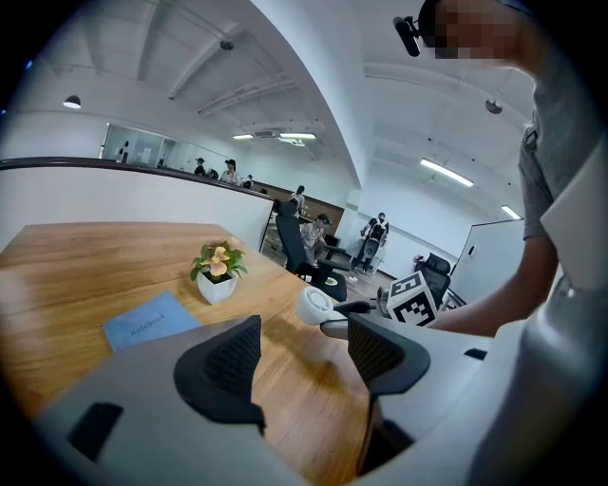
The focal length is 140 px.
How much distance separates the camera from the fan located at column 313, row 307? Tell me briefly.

Roughly 0.23 m from the viewpoint.

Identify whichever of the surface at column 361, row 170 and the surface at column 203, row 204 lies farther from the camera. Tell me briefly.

The surface at column 361, row 170 is further away.

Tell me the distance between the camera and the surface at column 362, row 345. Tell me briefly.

0.07 m from the camera.

